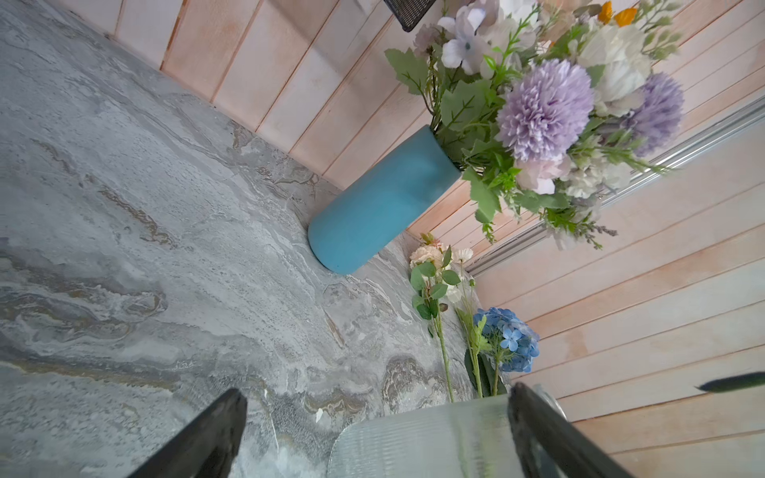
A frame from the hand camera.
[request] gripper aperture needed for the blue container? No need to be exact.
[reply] Around 9cm
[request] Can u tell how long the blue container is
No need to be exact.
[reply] Around 21cm
